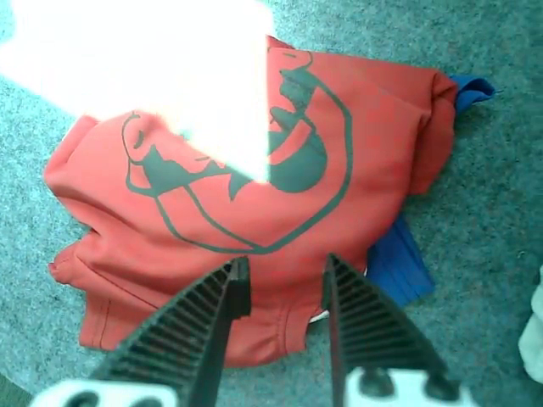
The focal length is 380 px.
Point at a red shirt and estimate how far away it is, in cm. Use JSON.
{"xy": [254, 212], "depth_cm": 20.4}
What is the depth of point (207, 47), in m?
0.265
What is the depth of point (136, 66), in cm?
27.3
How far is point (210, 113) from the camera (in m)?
0.219
